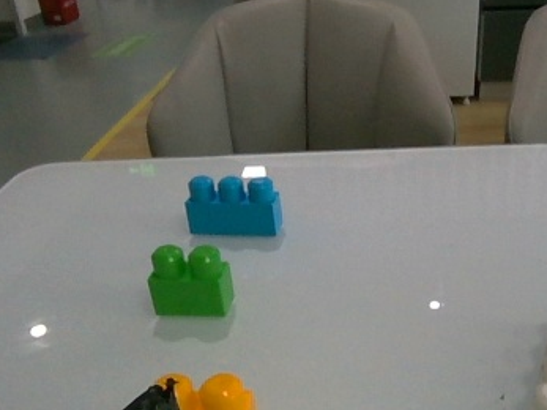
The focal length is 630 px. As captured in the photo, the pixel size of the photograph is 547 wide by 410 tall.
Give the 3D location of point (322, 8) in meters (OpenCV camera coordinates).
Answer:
(0.082, -0.319, 1.044)

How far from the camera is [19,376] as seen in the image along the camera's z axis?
518 millimetres

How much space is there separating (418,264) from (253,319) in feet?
0.568

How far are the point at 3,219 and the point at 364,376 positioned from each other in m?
0.501

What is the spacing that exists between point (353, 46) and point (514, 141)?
0.974ft

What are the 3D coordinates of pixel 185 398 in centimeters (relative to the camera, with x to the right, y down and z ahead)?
(-5.3, 11.8, 38.7)

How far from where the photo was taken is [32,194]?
83.3 centimetres

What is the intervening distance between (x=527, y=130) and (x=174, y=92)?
0.549 m

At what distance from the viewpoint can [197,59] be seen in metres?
1.046

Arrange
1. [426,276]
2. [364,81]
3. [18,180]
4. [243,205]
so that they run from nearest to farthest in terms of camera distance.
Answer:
[426,276] < [243,205] < [18,180] < [364,81]

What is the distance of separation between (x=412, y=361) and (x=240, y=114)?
0.666 metres

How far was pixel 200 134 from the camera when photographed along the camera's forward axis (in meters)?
1.031

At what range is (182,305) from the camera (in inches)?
21.69

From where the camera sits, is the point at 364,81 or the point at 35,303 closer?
the point at 35,303

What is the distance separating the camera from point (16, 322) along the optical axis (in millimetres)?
584

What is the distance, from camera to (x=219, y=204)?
67.4cm

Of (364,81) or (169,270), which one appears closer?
(169,270)

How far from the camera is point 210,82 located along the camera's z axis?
1.046 metres

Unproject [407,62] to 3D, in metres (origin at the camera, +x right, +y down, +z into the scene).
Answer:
(0.208, -0.221, 0.972)

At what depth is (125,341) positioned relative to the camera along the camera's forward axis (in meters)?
0.540

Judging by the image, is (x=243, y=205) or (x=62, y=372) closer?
(x=62, y=372)

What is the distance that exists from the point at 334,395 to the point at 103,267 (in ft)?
0.987

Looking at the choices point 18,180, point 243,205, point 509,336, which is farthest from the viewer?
point 18,180
